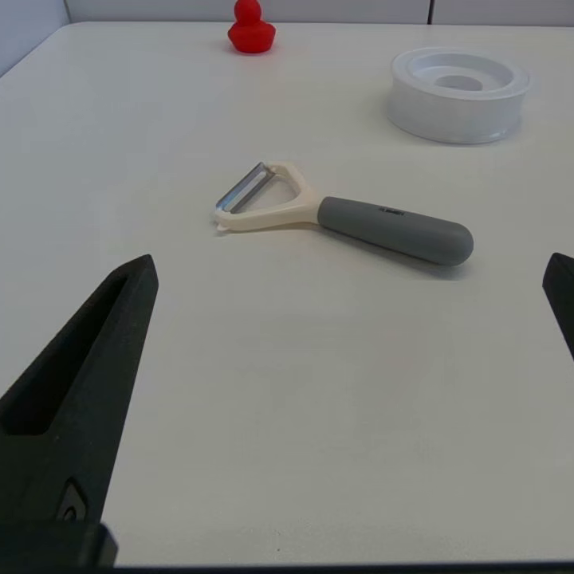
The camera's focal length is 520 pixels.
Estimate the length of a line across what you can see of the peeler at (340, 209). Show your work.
Real size ≈ 14.2 cm
Endpoints: (228, 191), (469, 230)
Size in the image = √((469 - 228)² + (230 - 191)²) = 244 px
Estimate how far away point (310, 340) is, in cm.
23.6
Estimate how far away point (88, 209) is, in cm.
31.3
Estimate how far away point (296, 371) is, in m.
0.222
